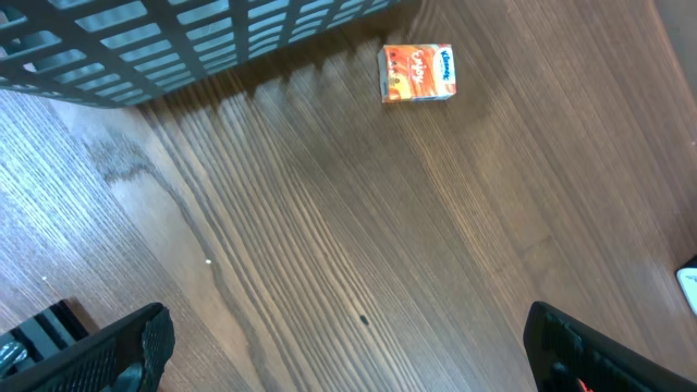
3D distance between point (625, 198) and point (543, 162) ... 12.9 cm.
3D distance between point (516, 367) and point (484, 289) ... 10.5 cm.
3D distance between point (591, 17) and point (410, 348) ... 44.7 cm.
